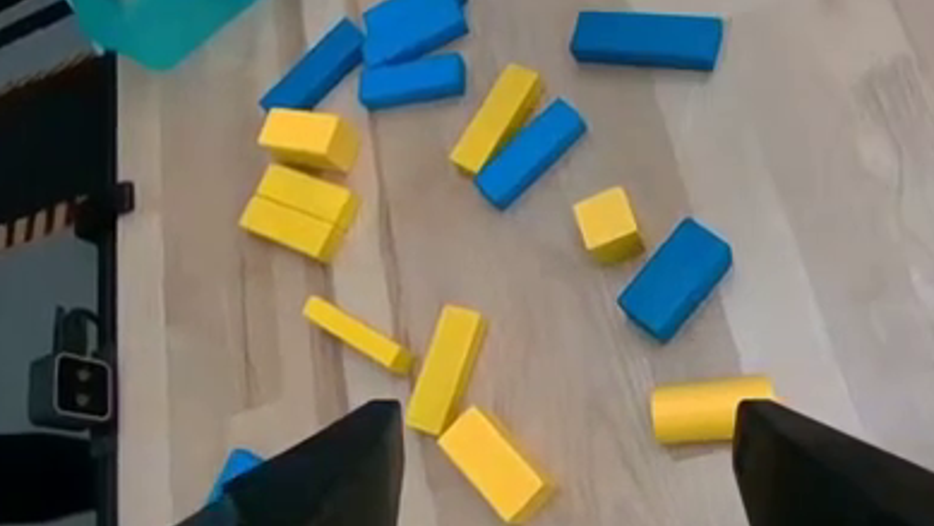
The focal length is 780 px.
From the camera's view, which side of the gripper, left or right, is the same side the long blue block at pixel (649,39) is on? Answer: right
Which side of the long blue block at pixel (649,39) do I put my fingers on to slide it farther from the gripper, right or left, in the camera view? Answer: left
